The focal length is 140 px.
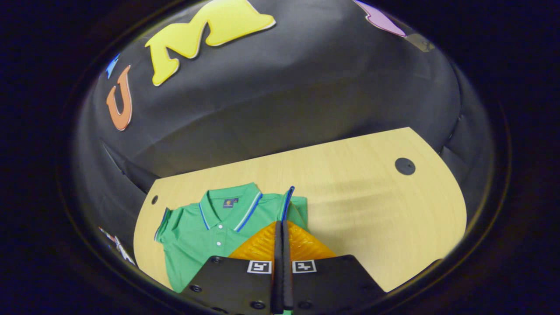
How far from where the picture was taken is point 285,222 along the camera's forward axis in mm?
125

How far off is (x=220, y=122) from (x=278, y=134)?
0.493 ft

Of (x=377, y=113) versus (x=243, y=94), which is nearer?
(x=243, y=94)

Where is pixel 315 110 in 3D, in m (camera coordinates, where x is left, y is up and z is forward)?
(-0.078, 0.132, 0.290)

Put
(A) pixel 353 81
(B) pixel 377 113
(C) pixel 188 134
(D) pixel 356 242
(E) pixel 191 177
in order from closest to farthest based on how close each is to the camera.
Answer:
(D) pixel 356 242, (A) pixel 353 81, (B) pixel 377 113, (C) pixel 188 134, (E) pixel 191 177

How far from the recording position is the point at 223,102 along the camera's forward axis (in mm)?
268

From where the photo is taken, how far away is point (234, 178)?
1.197ft

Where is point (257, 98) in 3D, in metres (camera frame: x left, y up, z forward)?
(0.050, 0.153, 0.266)

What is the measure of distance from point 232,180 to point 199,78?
1.020ft

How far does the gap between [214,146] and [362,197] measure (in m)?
0.398

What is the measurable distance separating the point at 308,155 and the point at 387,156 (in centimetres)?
21.1

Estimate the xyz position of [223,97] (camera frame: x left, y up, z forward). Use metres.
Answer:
(0.127, 0.160, 0.258)

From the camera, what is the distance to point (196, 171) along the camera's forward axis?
447 millimetres

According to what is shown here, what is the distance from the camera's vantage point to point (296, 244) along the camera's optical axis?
90mm

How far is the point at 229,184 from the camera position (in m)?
0.353

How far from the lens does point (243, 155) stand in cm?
40.0

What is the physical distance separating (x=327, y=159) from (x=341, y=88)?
0.641 feet

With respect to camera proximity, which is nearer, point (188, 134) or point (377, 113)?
point (377, 113)

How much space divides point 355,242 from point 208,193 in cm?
36.6

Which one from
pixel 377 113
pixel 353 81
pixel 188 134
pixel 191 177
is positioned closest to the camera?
pixel 353 81

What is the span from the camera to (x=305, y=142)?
36.9 cm

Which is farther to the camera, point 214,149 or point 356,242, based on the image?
point 214,149

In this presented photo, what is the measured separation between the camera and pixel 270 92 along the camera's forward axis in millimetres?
255
